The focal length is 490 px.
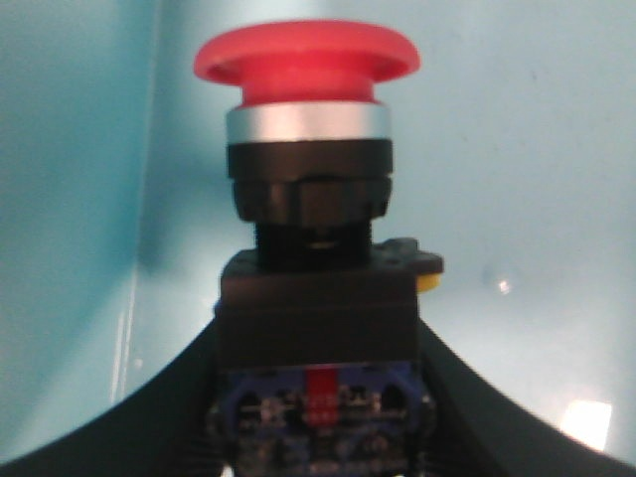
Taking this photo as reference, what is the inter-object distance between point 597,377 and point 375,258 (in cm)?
13.2

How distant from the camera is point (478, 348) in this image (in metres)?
0.171

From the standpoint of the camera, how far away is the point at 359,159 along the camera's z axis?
80 mm

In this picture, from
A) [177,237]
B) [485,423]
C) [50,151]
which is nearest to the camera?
[485,423]

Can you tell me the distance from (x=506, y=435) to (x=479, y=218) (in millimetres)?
106

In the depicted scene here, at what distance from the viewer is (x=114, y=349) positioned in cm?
16.1

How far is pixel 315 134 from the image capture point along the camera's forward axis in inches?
3.05

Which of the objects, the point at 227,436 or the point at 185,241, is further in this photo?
the point at 185,241

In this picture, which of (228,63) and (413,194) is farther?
(413,194)

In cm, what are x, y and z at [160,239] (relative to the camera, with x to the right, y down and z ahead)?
(-5.0, 0.4, 15.7)

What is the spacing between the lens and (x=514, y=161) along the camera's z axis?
0.527 ft

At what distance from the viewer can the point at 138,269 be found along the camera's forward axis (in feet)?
0.524

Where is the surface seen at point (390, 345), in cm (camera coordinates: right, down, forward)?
(1.2, 1.9, 8.0)

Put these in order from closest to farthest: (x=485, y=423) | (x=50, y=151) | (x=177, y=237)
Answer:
(x=485, y=423), (x=50, y=151), (x=177, y=237)

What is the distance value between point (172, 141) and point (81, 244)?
0.041m

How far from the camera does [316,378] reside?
8.0 cm

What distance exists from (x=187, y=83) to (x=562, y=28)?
4.63 inches

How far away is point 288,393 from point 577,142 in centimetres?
13.2

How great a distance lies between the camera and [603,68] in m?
0.156

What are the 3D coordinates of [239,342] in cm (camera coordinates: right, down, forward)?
(-1.2, 1.8, 7.8)

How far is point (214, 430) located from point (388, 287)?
3.6 centimetres

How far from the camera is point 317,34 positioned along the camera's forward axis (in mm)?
74

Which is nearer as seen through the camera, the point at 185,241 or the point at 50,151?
the point at 50,151
